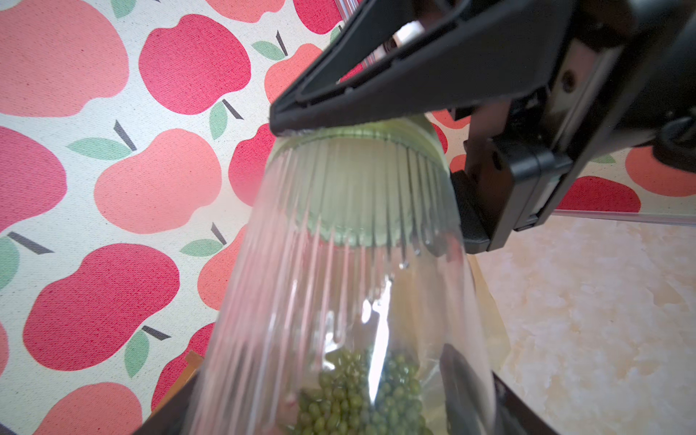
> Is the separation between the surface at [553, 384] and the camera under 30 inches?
yes
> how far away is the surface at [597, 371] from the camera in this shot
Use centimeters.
33.2 centimeters from the camera.
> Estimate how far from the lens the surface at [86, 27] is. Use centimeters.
Roughly 35.6 centimeters from the viewpoint.
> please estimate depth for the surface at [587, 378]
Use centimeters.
Somewhere near 33.2 centimeters.
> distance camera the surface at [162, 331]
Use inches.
The depth is 16.1 inches.
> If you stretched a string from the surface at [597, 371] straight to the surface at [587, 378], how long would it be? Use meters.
It comes to 0.016 meters.
